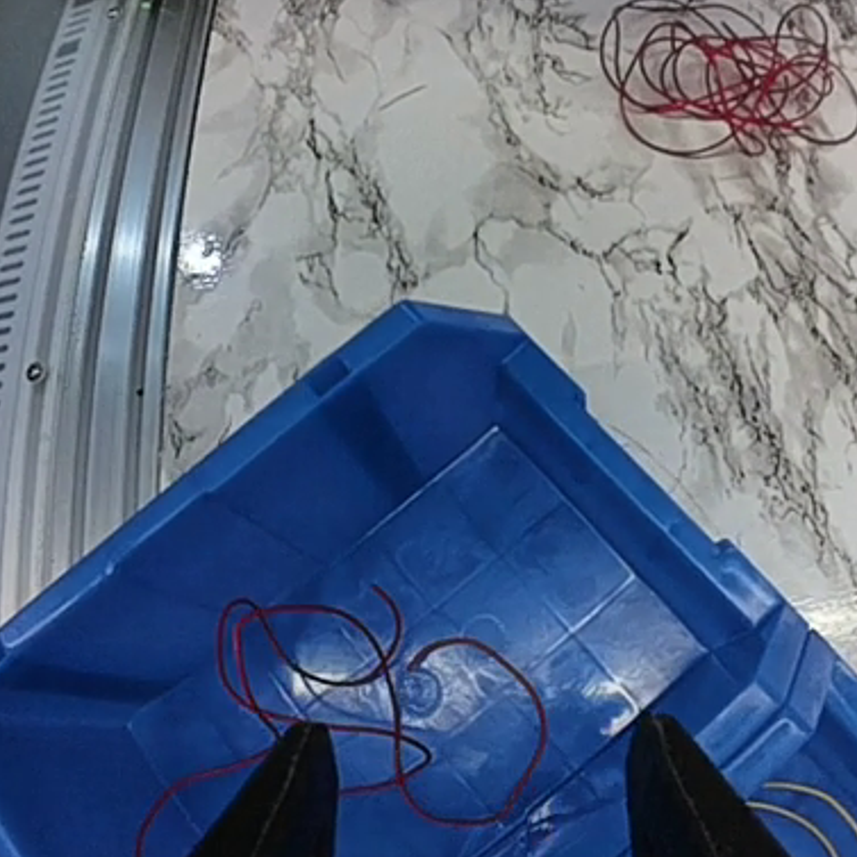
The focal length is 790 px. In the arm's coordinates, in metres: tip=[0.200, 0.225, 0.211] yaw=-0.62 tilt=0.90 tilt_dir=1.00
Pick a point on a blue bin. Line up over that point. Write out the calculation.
Blue bin: pixel (451, 392)
Going straight down, the gripper lands at: (515, 726)
Gap right in the image ≈ -0.018 m
Gap up in the image ≈ 0.113 m
Image right, in the arm's axes = (cos(yaw), sin(yaw)) = (cos(-0.62), sin(-0.62)) = (0.814, -0.581)
Image up, in the arm's axes = (-sin(yaw), cos(yaw)) = (0.581, 0.814)
Move = gap right × image right + gap up × image up = -0.018 × (0.814, -0.581) + 0.113 × (0.581, 0.814) = (0.051, 0.102) m
Goal = tip + move = (0.200, 0.225) + (0.051, 0.102) = (0.251, 0.327) m
Distance to move = √(0.051² + 0.102²) = 0.114 m
Lined up to begin with (within 0.02 m)? 0.114 ≥ 0.02, so no
